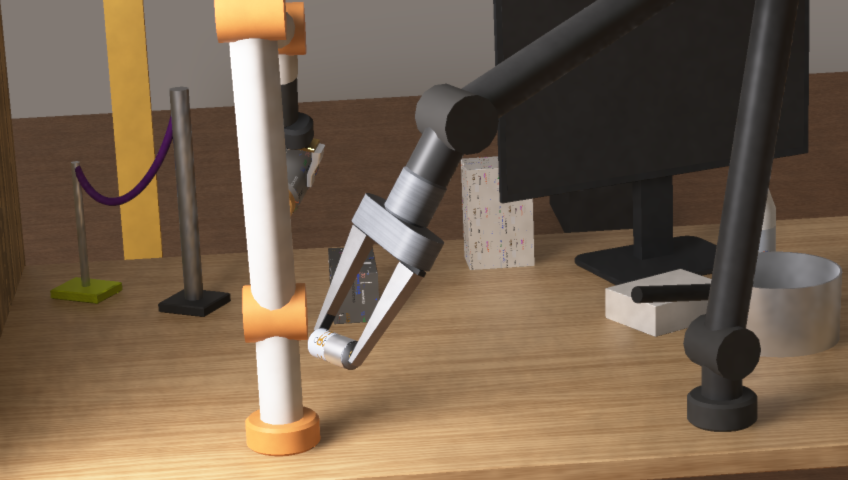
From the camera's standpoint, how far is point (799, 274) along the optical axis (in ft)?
9.852

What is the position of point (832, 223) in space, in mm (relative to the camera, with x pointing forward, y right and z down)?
(3468, 649, -26)

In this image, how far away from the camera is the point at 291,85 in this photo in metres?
2.871

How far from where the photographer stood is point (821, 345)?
2887 mm

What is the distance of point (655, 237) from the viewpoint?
3.287 meters

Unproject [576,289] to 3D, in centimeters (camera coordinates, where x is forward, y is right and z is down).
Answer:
(319.2, 22.3, 7.2)

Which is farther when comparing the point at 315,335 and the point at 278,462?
the point at 278,462

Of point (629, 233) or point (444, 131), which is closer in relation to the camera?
point (444, 131)

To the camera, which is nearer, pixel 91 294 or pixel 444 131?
pixel 444 131

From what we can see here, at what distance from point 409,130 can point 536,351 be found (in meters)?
4.096

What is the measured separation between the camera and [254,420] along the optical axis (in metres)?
2.633

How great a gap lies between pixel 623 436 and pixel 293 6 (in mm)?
700

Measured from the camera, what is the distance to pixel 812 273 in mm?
2991

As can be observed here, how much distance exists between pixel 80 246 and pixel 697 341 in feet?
3.414

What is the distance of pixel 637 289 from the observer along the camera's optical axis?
109.57 inches

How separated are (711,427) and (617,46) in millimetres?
743

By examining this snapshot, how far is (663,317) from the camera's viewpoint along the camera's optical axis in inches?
117.10

